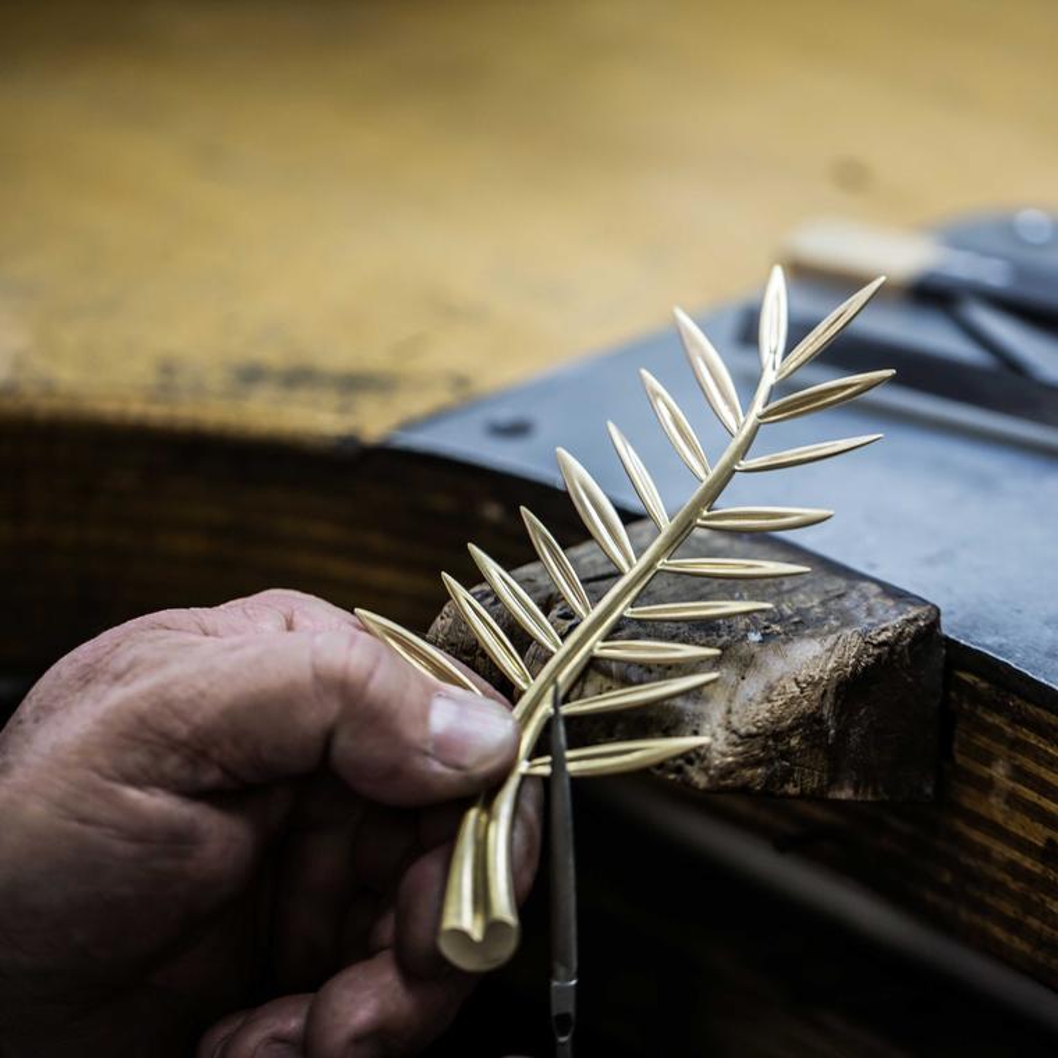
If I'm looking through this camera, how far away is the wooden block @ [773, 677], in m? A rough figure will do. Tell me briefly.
The wooden block @ [773, 677] sits 0.37 m from the camera.
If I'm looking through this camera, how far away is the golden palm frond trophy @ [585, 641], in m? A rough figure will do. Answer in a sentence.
The golden palm frond trophy @ [585, 641] sits 0.37 m from the camera.
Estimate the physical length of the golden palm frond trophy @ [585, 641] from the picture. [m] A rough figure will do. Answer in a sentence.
The longest measurement of the golden palm frond trophy @ [585, 641] is around 0.14 m.
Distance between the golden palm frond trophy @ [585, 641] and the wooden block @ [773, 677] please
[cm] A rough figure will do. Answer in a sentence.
The golden palm frond trophy @ [585, 641] and the wooden block @ [773, 677] sit about 3 cm from each other.
